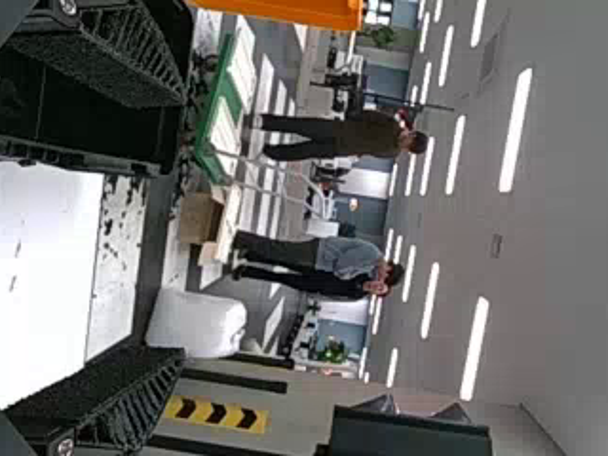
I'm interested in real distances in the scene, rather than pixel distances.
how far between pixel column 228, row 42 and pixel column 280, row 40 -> 2.47 meters
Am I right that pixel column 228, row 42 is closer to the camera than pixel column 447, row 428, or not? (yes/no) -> No
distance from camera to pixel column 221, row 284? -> 4.23 meters
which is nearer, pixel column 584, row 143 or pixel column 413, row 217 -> Pixel column 584, row 143
